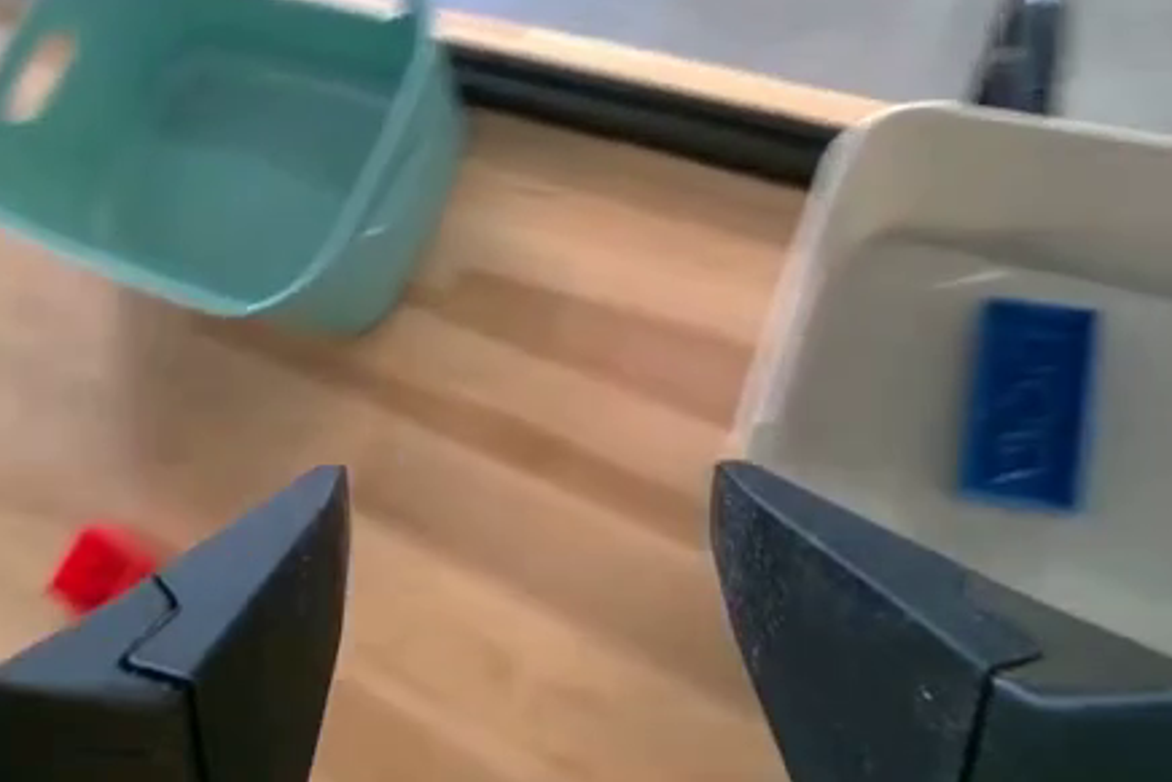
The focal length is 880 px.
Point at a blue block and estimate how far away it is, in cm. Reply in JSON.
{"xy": [1028, 388], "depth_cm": 27.7}
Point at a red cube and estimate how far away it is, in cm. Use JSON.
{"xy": [108, 562], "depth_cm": 36.3}
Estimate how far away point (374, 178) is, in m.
0.306
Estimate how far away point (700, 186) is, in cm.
35.3
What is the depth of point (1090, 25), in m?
1.127
